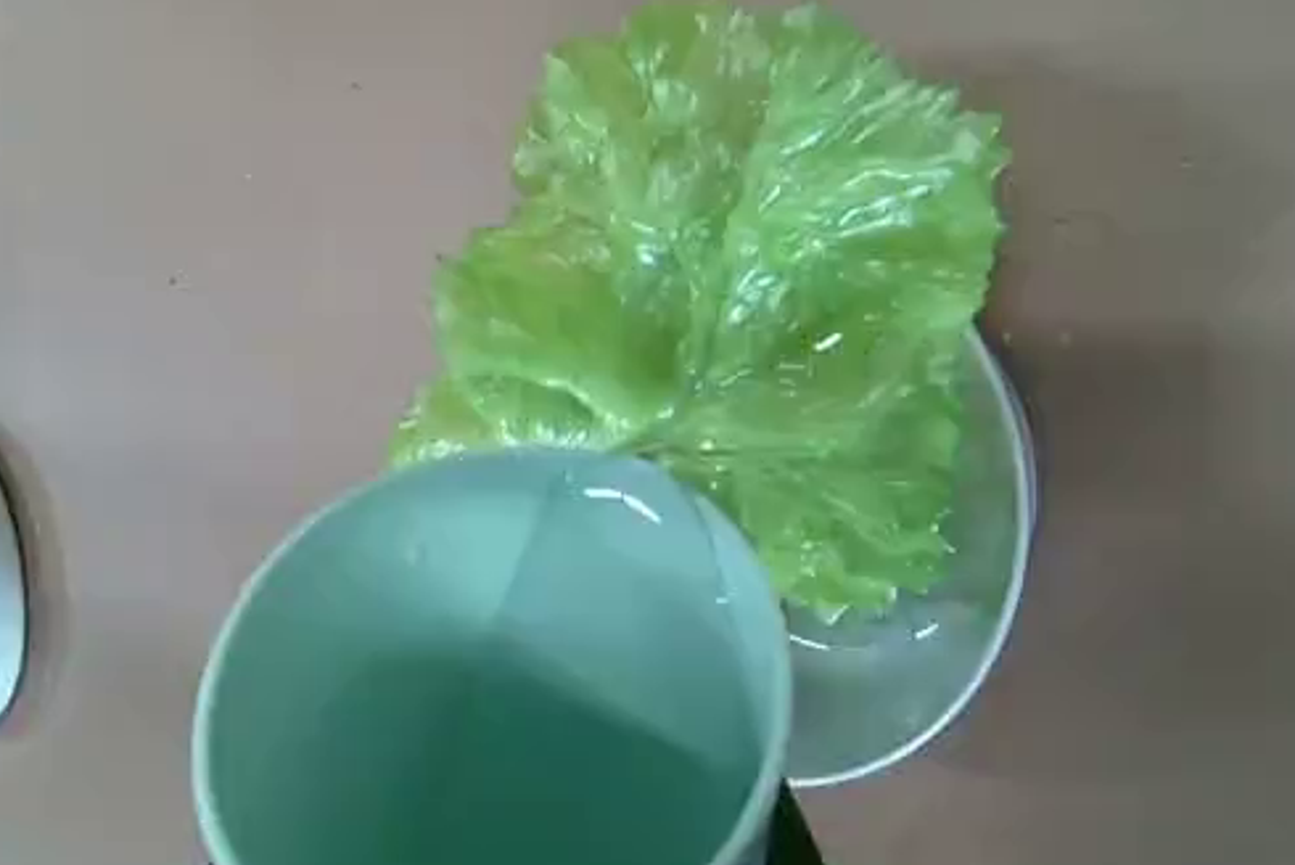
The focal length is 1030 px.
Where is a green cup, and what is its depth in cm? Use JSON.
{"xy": [495, 757], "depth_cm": 16.8}
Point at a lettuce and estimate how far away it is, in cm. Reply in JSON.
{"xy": [738, 350], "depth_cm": 19.9}
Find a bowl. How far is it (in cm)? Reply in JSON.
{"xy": [934, 652], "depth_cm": 19.1}
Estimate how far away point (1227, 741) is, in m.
0.20
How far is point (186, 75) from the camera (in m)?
0.41
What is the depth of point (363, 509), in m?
0.14
